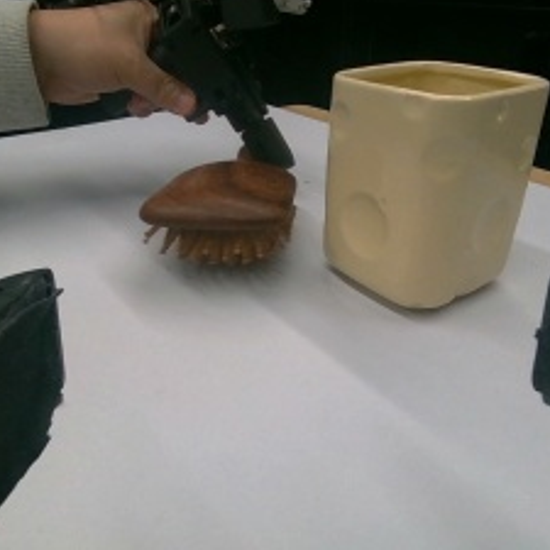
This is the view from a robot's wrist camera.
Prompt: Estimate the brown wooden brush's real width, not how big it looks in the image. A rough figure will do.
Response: Looks like 8 cm.

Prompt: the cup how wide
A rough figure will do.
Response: 10 cm or so.

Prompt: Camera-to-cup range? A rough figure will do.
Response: The camera is 22 cm from the cup.

